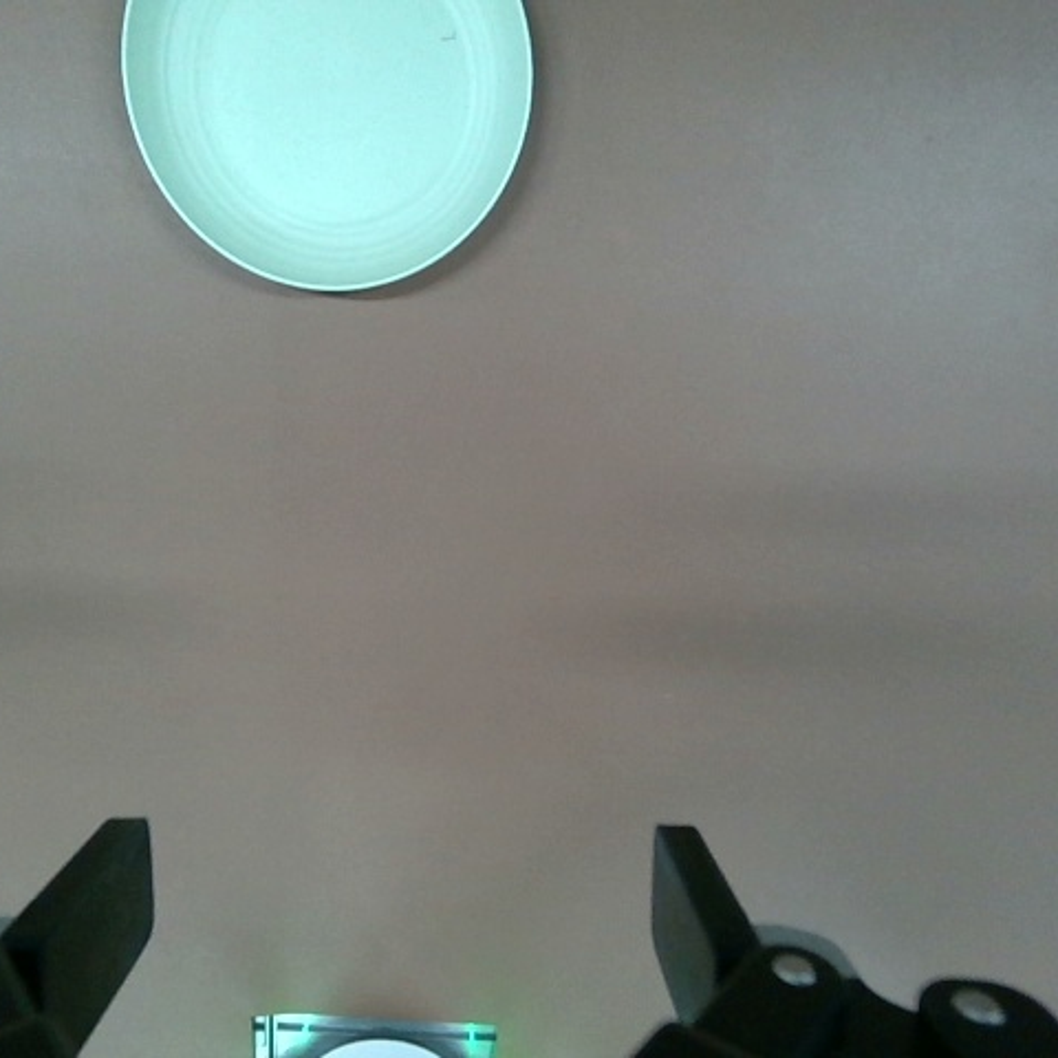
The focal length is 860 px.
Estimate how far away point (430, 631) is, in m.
0.584
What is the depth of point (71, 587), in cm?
57.7
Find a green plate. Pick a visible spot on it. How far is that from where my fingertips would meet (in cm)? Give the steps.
Where the fingertips would meet: pixel (410, 843), depth ≈ 16.4 cm
Green plate: pixel (325, 133), depth ≈ 49.9 cm
Forward = object depth - fingertip depth = 49.9 - 16.4 = 33.5 cm
Right of the fingertips ≈ -7.2 cm
Down from the fingertips ≈ -29.4 cm
Total distance = √(forward² + right² + down²) = √(33.5² + (-7.2)² + (-29.4)²) = 45.1 cm
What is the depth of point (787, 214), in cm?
51.0
